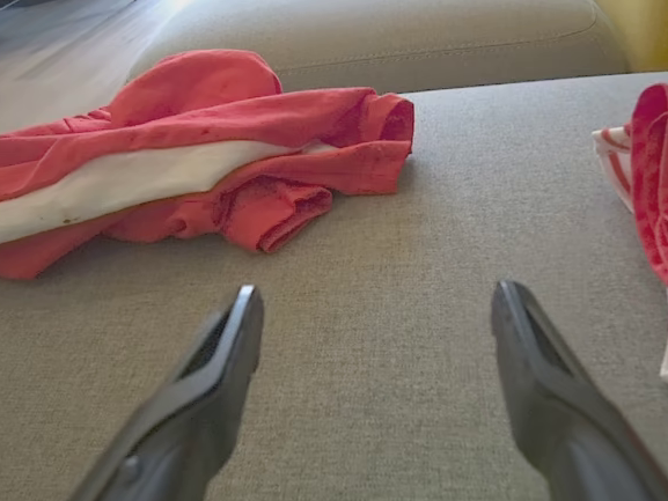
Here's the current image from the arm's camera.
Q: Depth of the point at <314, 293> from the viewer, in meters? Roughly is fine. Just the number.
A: 0.24
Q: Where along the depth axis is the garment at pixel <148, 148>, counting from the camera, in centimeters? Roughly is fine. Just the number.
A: 26
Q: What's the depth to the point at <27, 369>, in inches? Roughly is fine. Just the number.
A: 9
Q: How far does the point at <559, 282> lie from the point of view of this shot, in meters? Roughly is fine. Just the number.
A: 0.22
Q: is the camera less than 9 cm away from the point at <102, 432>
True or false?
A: False.
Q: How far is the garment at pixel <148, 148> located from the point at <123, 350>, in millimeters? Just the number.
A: 88
